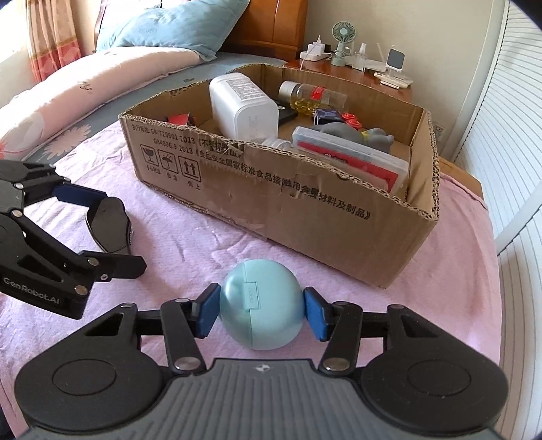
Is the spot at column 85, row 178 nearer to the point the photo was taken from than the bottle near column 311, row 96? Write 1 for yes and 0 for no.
1

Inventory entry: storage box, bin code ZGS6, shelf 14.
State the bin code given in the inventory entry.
Bin code ZGS6

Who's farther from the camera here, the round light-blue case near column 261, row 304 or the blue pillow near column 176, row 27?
the blue pillow

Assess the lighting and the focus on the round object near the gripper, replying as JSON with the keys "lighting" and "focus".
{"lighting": "bright and even", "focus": "sharp"}

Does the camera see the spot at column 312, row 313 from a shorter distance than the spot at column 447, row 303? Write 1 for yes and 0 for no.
1

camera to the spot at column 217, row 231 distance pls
7.8 inches

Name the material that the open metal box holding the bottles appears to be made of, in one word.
Wood

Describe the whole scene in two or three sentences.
A black gripper reaches over a bed with a pink sheet, where a round, light-blue object sits near its jaws. Behind it is an open wooden box holding bottles and other small items. Pillows, a wooden surface with small objects on it and a white slatted panel are visible further back.

